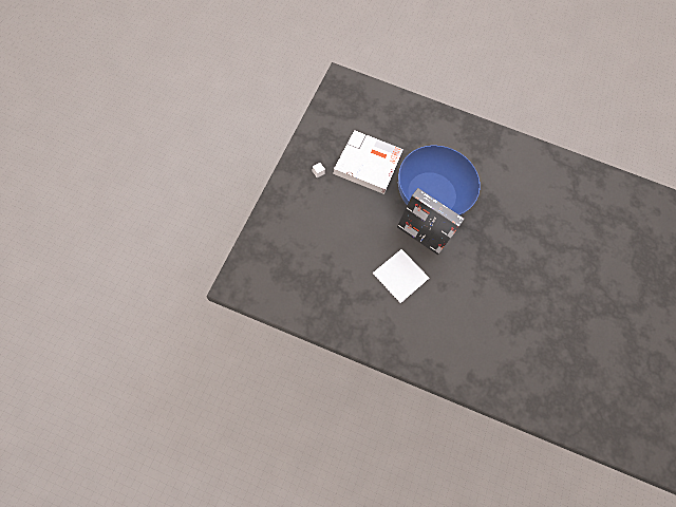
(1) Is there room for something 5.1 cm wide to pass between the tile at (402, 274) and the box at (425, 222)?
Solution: No.
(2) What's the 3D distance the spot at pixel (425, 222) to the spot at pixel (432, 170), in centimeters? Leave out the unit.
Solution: 17.9
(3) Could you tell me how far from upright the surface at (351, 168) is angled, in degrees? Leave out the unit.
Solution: 82
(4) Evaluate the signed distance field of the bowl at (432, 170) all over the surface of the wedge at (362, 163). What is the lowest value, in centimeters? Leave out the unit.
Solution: 2.1
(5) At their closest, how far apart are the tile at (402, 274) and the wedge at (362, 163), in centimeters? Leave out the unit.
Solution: 12.4
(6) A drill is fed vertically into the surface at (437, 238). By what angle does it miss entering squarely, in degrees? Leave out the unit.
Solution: 90
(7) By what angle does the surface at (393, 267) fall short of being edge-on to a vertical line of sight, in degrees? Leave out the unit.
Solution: 90
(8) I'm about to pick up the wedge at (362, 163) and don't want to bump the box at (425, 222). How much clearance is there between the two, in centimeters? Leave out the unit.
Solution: 6.7
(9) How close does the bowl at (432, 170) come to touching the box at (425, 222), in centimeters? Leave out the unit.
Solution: 0.8
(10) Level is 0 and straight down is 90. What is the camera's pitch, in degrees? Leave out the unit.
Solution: 68
